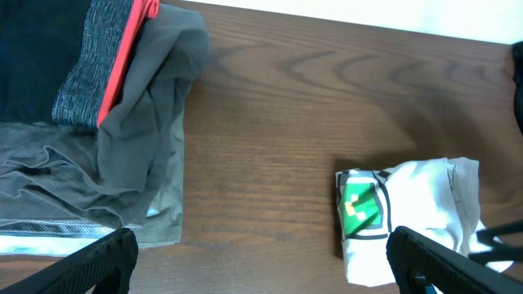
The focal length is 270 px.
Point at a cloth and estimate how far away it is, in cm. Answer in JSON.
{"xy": [418, 195], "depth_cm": 32.7}
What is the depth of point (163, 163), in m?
0.258
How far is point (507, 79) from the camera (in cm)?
55.7
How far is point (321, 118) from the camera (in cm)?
40.0
